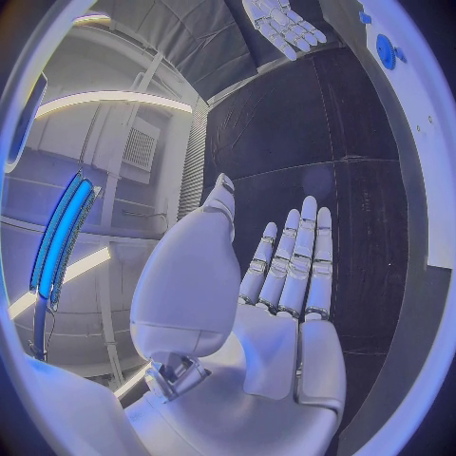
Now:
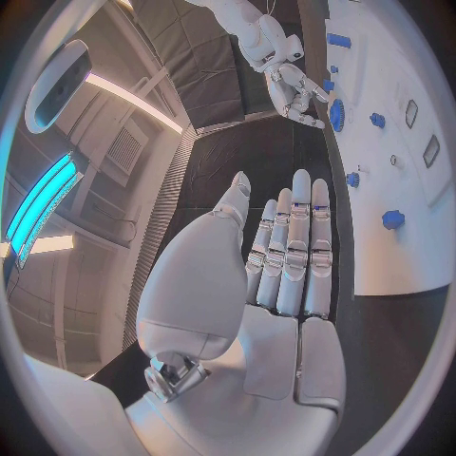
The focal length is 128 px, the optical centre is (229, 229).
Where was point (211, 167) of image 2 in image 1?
[232, 135]
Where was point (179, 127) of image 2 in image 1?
[187, 106]
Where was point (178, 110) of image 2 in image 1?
[182, 91]
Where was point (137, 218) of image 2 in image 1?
[166, 210]
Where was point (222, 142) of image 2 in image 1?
[238, 104]
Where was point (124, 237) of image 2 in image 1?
[158, 230]
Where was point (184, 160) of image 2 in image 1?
[201, 136]
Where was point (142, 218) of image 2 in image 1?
[171, 208]
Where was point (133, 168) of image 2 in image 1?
[152, 163]
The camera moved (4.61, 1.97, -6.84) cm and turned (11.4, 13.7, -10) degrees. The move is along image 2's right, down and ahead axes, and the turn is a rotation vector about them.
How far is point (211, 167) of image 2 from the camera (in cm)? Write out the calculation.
In image 1: (232, 135)
Lens distortion: too large to triangulate
Depth by eye ≈ 114.1 cm
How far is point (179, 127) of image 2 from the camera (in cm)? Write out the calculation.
In image 1: (187, 106)
Lens distortion: too large to triangulate
Depth by eye ≈ 170.7 cm
